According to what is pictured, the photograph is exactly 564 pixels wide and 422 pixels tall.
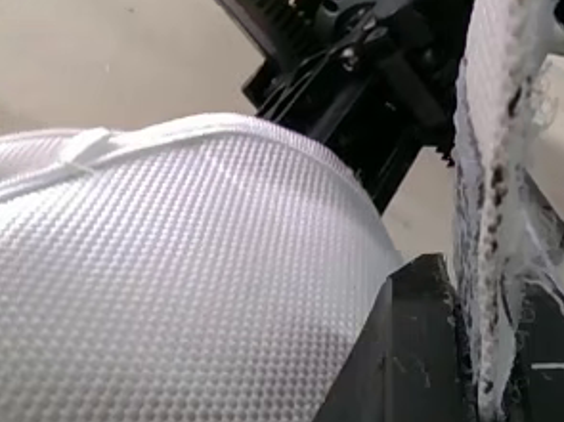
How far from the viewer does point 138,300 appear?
0.304ft

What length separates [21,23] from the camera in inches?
8.54

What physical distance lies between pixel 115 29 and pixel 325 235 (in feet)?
0.46

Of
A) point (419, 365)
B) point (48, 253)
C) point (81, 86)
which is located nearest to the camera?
point (419, 365)

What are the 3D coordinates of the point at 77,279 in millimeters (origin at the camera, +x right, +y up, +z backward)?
(-23, -8, -91)

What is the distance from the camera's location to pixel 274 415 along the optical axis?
88 mm

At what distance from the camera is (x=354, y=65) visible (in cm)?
15.5

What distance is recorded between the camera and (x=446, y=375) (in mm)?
66

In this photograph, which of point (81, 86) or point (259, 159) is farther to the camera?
point (81, 86)

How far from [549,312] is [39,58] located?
0.569 ft

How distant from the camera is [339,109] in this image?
0.511 ft

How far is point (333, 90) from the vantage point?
0.16m

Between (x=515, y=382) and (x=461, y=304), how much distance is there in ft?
0.05

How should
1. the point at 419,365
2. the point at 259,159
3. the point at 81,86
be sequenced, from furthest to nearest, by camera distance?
the point at 81,86 → the point at 259,159 → the point at 419,365

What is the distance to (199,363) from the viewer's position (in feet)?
0.29

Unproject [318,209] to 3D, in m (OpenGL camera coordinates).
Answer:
(0.006, 0.000, -0.126)

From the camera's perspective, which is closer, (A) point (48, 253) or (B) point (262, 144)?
(A) point (48, 253)

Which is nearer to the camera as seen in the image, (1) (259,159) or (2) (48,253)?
(2) (48,253)

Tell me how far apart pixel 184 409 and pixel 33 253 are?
26mm

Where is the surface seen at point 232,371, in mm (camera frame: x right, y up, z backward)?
(-6, -19, -90)

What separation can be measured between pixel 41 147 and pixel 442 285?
0.06 m

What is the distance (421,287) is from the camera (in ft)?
0.30

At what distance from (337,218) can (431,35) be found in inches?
1.84
